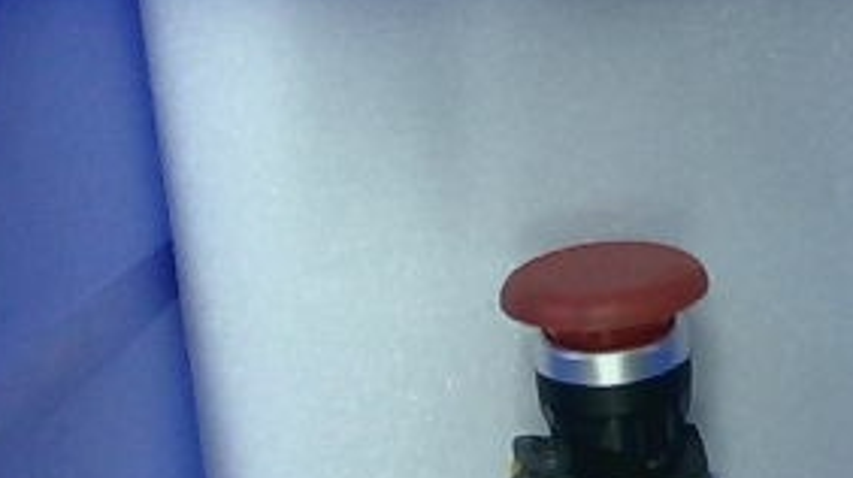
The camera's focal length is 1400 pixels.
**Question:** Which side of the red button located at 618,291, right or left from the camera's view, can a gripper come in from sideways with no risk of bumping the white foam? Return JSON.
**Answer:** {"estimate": "left"}

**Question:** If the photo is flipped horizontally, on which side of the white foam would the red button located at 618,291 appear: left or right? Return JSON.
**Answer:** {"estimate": "right"}

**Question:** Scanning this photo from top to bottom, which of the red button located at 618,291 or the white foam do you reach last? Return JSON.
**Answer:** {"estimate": "the red button"}

